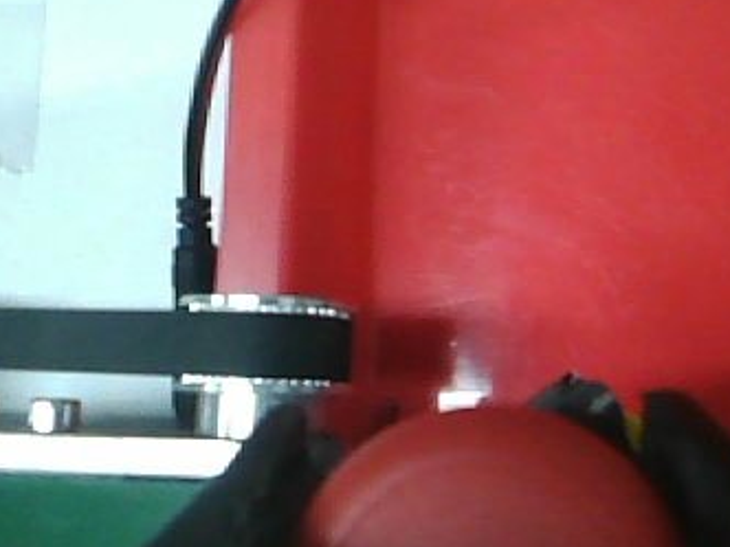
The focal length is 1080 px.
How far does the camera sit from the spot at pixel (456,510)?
Its depth is about 9.5 centimetres.
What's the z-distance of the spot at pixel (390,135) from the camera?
I'd estimate 23.1 centimetres.
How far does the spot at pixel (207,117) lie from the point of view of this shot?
The camera is 23.1 centimetres from the spot at pixel (207,117).
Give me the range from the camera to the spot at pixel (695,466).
Its depth is about 9.6 centimetres.
